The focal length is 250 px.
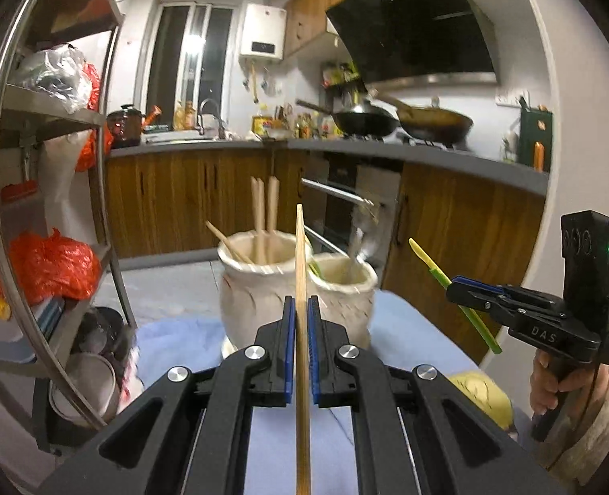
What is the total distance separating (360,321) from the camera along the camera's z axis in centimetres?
24.7

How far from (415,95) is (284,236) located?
132.6 cm

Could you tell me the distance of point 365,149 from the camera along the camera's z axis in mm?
718

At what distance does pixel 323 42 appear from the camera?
1213 millimetres

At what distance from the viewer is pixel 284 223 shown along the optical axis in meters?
1.47

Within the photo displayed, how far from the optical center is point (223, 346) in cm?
26.5

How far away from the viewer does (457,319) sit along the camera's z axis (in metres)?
0.51

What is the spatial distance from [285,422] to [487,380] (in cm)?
26.9

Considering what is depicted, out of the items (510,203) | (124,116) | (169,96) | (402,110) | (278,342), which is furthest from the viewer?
(169,96)

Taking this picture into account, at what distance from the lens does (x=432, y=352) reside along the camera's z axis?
0.969ft

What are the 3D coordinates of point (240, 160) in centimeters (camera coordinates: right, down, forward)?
(-39.3, -53.3, 142.6)

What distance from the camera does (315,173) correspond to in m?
1.07

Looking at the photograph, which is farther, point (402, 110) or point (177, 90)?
point (177, 90)

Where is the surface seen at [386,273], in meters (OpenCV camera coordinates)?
(0.256, 0.081, 0.744)

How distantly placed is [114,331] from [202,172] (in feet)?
3.34

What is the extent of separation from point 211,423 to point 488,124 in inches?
48.83

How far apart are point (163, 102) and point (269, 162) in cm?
114.8

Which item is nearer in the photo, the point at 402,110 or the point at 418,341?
the point at 418,341

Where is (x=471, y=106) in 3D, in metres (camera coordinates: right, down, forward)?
(0.774, -0.645, 0.811)

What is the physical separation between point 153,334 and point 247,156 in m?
1.35

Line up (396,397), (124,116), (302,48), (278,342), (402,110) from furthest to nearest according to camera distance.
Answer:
(302,48) > (124,116) > (402,110) > (278,342) > (396,397)

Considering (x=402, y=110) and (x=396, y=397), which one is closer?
(x=396, y=397)

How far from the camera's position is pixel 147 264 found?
54.22 inches
